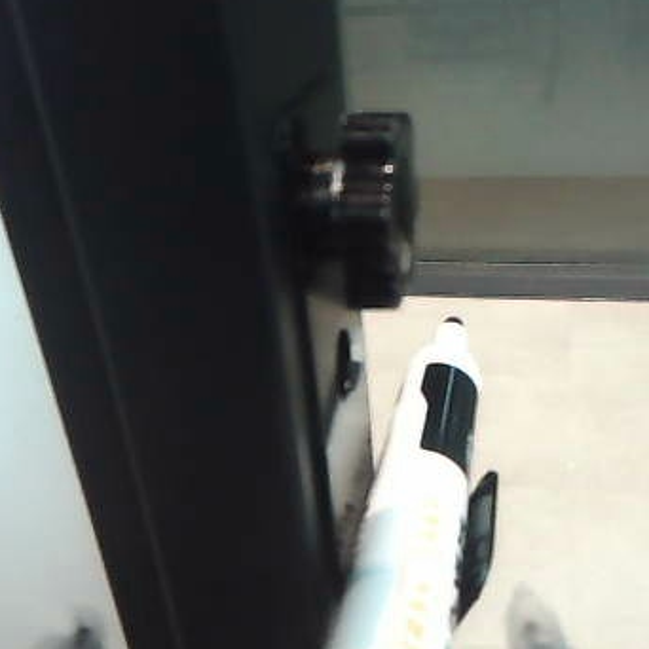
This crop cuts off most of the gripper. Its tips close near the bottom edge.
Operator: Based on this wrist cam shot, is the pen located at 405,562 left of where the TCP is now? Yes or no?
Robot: no
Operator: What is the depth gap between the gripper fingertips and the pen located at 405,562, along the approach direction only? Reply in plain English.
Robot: In the pointing direction, the distance still to close between the jaws and the pen located at 405,562 is 0.011 m.
